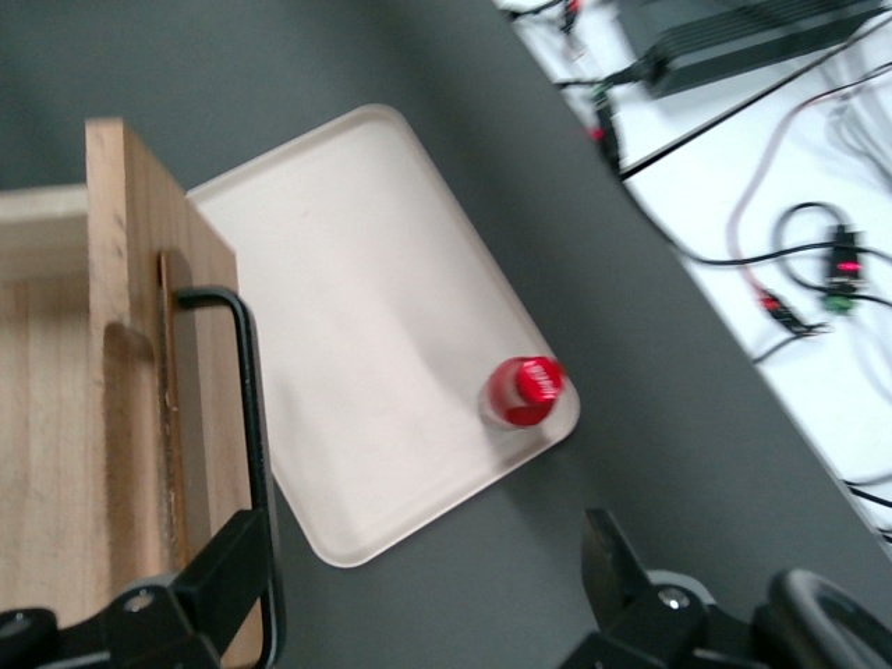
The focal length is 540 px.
Question: how much left or right till im lined up with the handle at 248,418
Answer: It comes to 7.1 cm left.

Question: My camera shows the handle at 248,418; should I move up or down in this frame to point straight at it?
Answer: The answer is up.

Question: The handle at 248,418: still ahead of the fingertips after they advance 3 cm in the direction they face?
Answer: Yes

